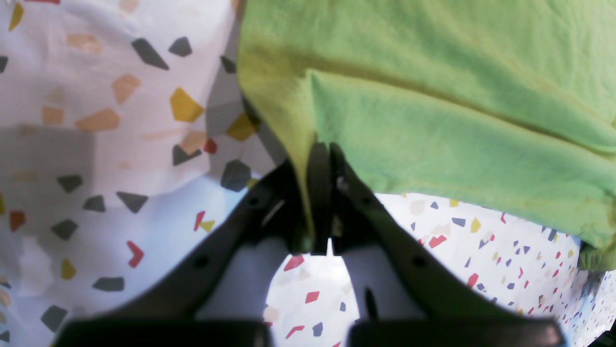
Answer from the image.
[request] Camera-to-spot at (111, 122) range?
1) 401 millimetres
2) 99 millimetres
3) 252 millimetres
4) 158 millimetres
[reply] 2
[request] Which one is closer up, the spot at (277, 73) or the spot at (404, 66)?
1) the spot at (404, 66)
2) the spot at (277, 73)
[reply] 2
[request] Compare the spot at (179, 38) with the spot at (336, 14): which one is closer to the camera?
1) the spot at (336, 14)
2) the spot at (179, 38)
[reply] 2
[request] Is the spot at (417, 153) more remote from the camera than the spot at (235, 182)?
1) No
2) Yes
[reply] 2
